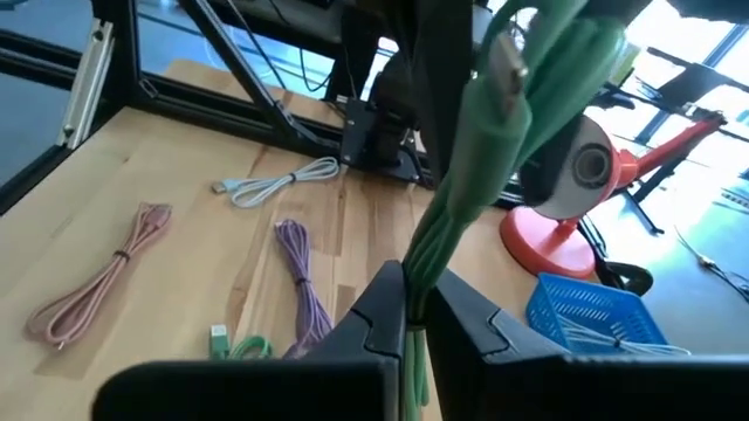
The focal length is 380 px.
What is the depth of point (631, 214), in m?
2.802
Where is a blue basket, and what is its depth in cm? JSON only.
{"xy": [606, 309], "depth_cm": 48.2}
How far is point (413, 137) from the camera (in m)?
0.629
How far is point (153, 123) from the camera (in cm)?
50.5
